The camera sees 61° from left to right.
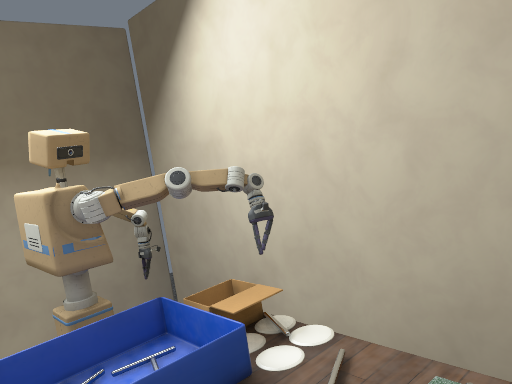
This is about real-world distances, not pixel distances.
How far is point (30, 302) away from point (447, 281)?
2544 millimetres

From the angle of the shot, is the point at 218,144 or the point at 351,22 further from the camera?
the point at 218,144

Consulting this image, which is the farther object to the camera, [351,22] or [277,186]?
[277,186]

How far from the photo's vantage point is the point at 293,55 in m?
2.062

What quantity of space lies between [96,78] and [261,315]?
2393 mm

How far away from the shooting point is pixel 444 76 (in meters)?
1.564

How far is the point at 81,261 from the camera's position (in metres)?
1.521

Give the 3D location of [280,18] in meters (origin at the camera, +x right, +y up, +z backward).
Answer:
(0.118, 0.832, -2.078)

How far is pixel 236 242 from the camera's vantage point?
2.674m

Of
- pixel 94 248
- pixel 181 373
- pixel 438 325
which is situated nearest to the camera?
pixel 181 373

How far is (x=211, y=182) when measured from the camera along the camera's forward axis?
1.522m

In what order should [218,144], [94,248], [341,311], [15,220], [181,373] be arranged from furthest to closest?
1. [15,220]
2. [218,144]
3. [341,311]
4. [94,248]
5. [181,373]

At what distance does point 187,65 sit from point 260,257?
1269mm

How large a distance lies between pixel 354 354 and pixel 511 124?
91.7 cm

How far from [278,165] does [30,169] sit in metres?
1.715

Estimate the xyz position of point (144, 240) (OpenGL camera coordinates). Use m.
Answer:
(-0.569, -0.247, -2.210)

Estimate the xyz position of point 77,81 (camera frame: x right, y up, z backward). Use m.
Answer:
(-1.269, 0.785, -3.078)

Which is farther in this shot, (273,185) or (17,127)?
(17,127)

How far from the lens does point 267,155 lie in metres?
2.323

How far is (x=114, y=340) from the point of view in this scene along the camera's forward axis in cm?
137.4

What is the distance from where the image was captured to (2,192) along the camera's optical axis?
2.756m

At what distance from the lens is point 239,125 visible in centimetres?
244.6

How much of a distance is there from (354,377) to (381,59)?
1216 millimetres
